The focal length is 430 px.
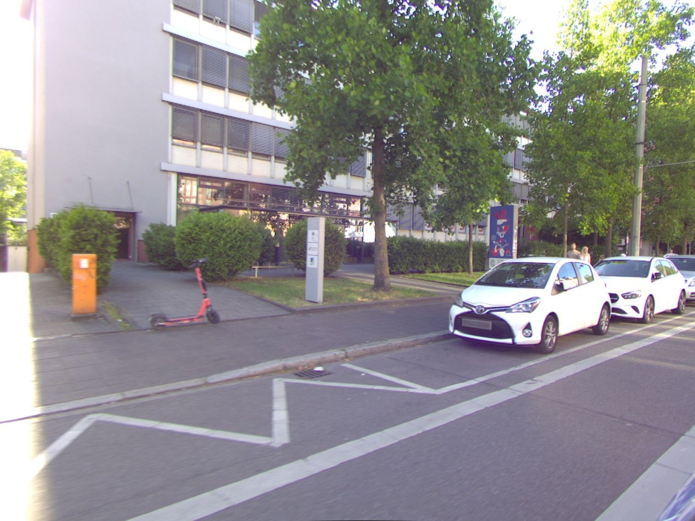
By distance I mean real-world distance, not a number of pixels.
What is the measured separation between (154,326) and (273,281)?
7209 millimetres

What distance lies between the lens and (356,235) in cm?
3044

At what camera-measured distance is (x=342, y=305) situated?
10.3 meters

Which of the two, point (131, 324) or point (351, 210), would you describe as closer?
point (131, 324)

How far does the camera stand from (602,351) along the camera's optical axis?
9.01 meters

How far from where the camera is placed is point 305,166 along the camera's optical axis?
32.1 ft

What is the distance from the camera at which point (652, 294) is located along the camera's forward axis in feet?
32.4

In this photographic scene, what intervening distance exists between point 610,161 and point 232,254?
19.6 meters

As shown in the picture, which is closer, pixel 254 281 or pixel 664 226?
pixel 254 281

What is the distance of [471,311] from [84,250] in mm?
8637

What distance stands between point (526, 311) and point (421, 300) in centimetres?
516

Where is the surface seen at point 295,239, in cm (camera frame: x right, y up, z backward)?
(-192, 74, -1602)

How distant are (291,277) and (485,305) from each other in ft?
34.2

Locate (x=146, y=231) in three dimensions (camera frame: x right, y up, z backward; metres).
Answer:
(-8.42, 1.18, -18.46)

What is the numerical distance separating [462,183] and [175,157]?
16713 mm

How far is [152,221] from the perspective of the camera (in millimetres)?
21610

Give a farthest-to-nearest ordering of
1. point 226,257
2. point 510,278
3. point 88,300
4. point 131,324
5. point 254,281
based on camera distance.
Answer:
point 254,281, point 226,257, point 88,300, point 131,324, point 510,278

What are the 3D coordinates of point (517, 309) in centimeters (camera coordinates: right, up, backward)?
(271, -75, -678)

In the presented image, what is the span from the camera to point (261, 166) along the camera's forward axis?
82.7 ft

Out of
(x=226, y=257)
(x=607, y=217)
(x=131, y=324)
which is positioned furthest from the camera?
(x=607, y=217)

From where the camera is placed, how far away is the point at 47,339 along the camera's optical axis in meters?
6.95

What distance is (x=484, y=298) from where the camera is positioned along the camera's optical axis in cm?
713
